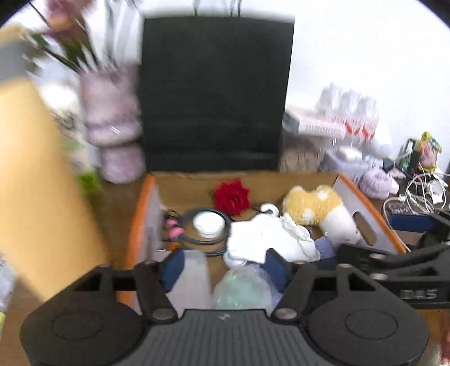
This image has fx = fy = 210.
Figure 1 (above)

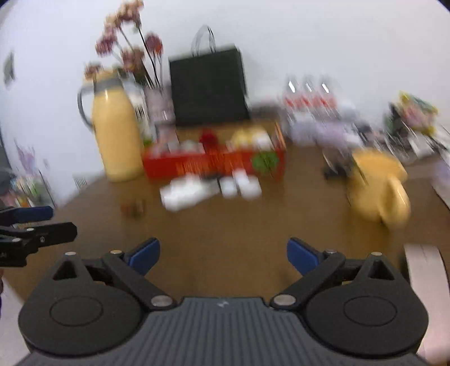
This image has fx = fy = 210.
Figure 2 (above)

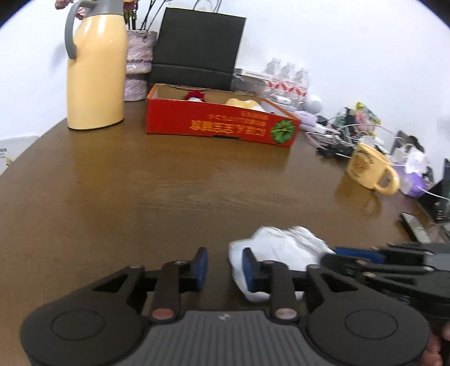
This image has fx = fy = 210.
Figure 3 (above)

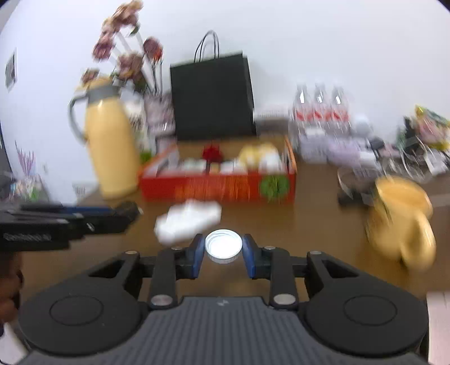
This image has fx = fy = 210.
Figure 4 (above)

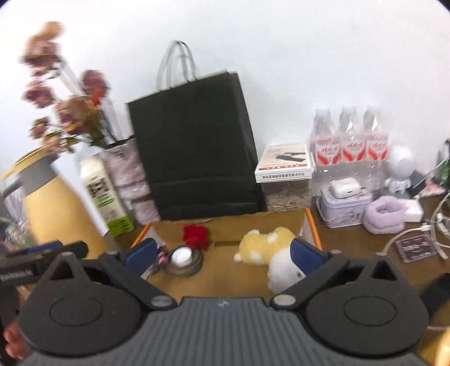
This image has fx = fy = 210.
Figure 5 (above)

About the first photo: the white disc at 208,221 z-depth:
11.9 in
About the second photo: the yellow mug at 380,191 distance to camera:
10.0 in
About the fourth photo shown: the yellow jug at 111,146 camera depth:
18.0 in
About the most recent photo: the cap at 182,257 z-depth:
15.4 in
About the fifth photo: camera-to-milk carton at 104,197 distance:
19.2 in
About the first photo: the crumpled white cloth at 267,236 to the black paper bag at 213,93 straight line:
9.4 in
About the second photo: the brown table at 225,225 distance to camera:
12.6 in
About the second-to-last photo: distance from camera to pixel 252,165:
20.1 in
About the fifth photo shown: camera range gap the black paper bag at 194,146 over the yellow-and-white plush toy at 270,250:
3.3 in
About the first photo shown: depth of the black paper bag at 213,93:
12.0 in
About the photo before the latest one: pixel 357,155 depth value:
19.2 in
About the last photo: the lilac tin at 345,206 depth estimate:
14.0 in
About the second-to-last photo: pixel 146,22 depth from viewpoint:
22.9 in
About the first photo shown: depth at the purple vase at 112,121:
11.8 in
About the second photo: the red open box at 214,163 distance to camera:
17.5 in
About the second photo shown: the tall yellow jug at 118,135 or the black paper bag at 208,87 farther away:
the black paper bag
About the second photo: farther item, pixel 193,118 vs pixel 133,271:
pixel 193,118
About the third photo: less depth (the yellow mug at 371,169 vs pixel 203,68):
the yellow mug at 371,169
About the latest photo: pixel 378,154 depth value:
14.4 in
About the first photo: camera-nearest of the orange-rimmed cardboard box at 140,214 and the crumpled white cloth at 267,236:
the orange-rimmed cardboard box
